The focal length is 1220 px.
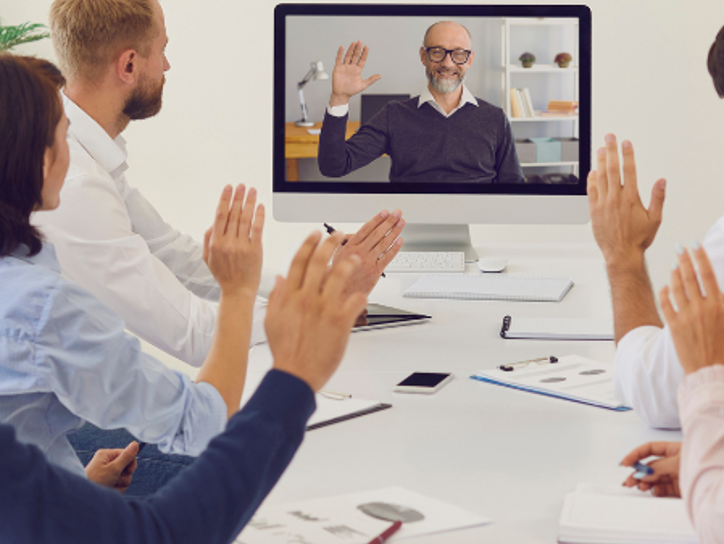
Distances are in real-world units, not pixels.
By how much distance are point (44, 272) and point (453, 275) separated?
4.63 feet

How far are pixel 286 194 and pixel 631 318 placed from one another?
115 cm

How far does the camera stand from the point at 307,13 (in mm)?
2697

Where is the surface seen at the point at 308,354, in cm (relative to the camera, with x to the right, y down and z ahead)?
(-5, 7, 112)

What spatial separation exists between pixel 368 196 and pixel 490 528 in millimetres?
1526

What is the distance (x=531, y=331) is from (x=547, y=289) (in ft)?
1.28

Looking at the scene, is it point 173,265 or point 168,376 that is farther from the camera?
point 173,265

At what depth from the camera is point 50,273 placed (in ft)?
4.87

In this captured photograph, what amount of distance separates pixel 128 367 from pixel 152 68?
1.04 m

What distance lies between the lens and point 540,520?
1264 mm

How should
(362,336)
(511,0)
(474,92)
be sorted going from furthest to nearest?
1. (511,0)
2. (474,92)
3. (362,336)

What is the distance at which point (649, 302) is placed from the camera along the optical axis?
1716mm

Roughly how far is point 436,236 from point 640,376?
1.40m

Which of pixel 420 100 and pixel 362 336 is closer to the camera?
pixel 362 336

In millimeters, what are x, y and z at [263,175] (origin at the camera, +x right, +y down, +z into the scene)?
(-322, -318, 4019)

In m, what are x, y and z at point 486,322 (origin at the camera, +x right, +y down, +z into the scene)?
(0.24, 0.10, 2.35)

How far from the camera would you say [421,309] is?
2.47 meters

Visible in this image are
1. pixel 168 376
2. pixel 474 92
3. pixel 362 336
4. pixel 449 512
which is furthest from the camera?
pixel 474 92

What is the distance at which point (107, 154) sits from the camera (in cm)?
226

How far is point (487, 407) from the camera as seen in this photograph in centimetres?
173

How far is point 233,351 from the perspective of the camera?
1599mm

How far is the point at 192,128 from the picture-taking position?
3.99 m

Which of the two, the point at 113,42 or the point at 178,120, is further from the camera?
the point at 178,120
